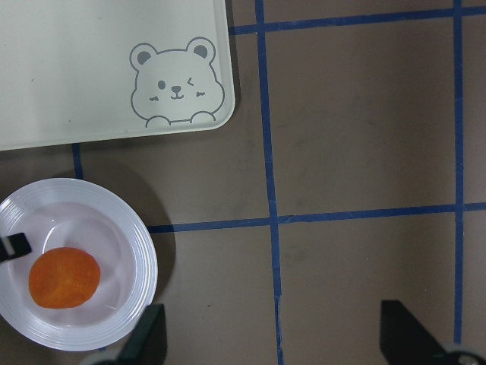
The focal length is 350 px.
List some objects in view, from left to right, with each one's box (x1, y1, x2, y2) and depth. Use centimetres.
1. white tray: [0, 0, 235, 150], 43.4 cm
2. white plastic plate: [0, 179, 158, 351], 44.4 cm
3. orange round object: [29, 247, 100, 309], 40.6 cm

